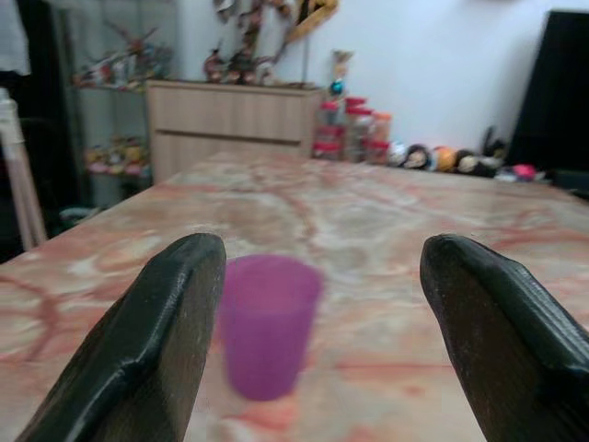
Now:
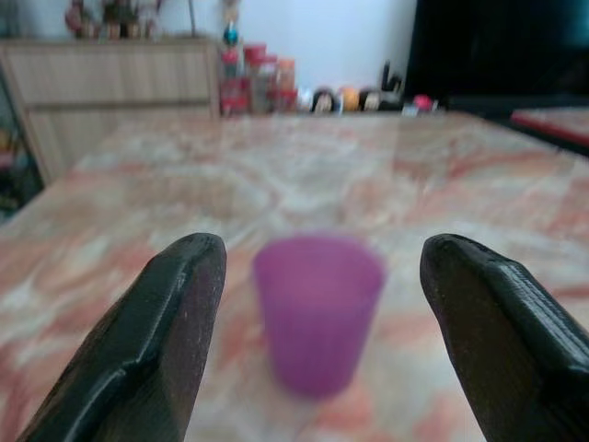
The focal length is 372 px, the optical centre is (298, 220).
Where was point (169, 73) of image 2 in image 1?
[271, 115]
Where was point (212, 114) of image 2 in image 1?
[300, 154]
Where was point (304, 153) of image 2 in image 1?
[360, 199]
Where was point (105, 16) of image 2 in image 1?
[231, 65]
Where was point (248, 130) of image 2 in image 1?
[321, 172]
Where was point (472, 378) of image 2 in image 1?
on the gripper
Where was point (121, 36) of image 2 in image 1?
[239, 82]
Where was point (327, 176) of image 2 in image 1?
[369, 223]
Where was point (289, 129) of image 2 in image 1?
[359, 177]
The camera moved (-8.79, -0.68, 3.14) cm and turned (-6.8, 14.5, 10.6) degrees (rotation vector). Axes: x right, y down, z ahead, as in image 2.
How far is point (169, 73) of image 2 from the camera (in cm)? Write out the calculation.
In image 1: (271, 115)
Lens distortion: small
Corrected for the turn = (271, 115) rotated by (6.8, -14.5, -10.6) degrees = (144, 74)
Disparity in x = 144 - 169 = -25 px
Pixels from centre = 144 - 298 = -154 px
Depth = (focal length · move right - pixels from centre · move ahead) / disparity = (372 · (-8.79) - (-154) · 3.14) / (-25) = (-3269.88 - (-483.56)) / (-25) = -2786.32 / (-25) = 111.5 cm
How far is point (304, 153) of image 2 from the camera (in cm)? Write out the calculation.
In image 1: (360, 199)
Lens distortion: small
Corrected for the turn = (360, 199) rotated by (6.8, -14.5, -10.6) degrees = (257, 152)
Disparity in x = 257 - 304 = -47 px
Pixels from centre = 257 - 298 = -41 px
Depth = (focal length · move right - pixels from centre · move ahead) / disparity = (372 · (-8.79) - (-41) · 3.14) / (-47) = (-3269.88 - (-128.74)) / (-47) = -3141.14 / (-47) = 66.8 cm
